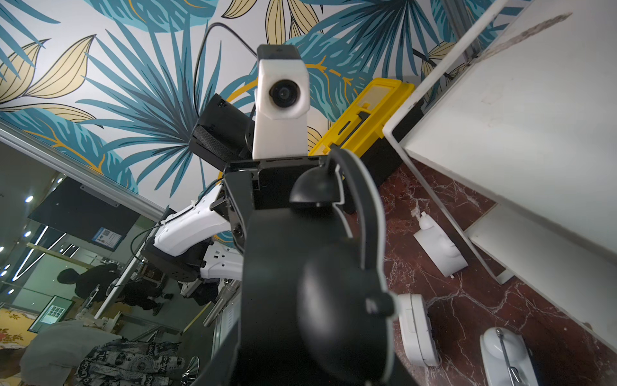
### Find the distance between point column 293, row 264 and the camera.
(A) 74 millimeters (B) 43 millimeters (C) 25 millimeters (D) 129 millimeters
A

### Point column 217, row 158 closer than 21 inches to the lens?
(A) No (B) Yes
B

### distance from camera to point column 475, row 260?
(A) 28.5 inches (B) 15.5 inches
B

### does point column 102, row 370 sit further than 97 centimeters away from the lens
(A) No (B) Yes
B

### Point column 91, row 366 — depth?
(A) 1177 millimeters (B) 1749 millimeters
B

